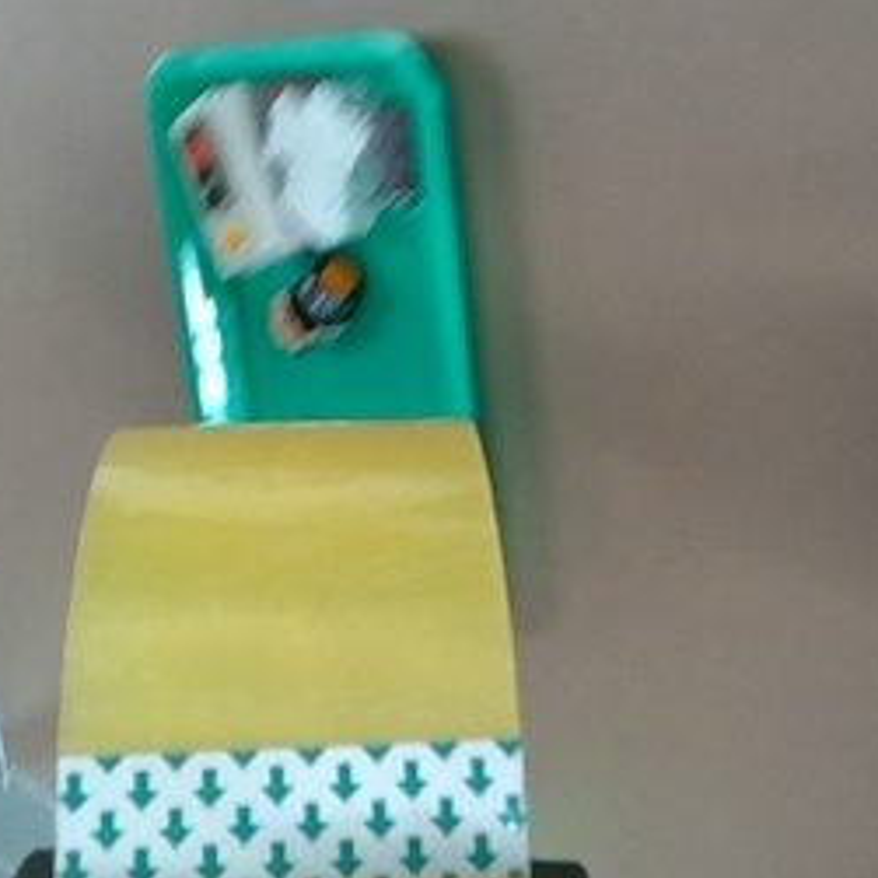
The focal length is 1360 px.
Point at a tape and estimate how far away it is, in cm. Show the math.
Pixel: (292, 834)
Endpoints: (58, 854), (522, 827)
Span in the image = √((522 - 58)² + (854 - 827)²) = 465 px
True span ≈ 4.8 cm
Depth = focal length × true span / span in the image = 1360 × 4.8 / 465 = 14.0 cm
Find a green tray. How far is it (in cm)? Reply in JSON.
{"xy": [400, 365], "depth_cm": 78.1}
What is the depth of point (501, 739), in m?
0.143
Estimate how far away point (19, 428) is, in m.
1.227
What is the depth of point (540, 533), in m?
0.753
